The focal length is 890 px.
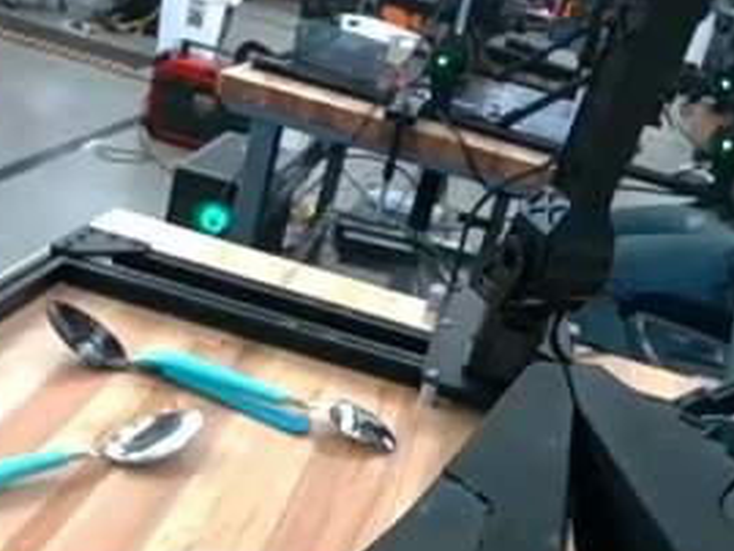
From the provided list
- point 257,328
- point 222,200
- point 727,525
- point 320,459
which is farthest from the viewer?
point 222,200

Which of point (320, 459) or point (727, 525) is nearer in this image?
point (727, 525)

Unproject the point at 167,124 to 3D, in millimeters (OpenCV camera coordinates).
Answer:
(-811, -630, 3795)

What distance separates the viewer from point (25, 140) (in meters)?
3.678

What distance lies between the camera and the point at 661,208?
5.962ft

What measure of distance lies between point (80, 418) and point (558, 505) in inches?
21.90

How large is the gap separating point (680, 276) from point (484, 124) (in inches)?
20.70

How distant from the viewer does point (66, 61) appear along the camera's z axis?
16.233 feet

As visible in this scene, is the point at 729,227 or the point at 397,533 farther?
the point at 729,227

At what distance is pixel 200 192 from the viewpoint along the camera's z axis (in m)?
2.309

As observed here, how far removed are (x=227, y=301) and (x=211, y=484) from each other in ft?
0.734

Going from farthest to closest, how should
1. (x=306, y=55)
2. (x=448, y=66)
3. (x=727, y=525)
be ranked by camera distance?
(x=306, y=55)
(x=448, y=66)
(x=727, y=525)

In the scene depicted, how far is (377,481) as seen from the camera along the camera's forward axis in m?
0.589

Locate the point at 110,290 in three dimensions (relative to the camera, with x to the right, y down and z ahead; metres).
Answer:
(-0.203, 0.012, 0.745)

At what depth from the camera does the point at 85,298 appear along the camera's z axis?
28.86 inches

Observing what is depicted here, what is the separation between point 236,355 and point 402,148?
1.069 m

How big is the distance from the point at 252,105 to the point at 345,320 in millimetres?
1063

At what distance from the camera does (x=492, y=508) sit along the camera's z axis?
0.223ft

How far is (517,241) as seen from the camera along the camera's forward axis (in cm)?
67.8

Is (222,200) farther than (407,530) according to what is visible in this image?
Yes

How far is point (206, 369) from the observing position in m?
0.651

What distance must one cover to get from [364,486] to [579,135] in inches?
11.49

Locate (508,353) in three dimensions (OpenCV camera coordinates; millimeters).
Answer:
(115, 62, 703)
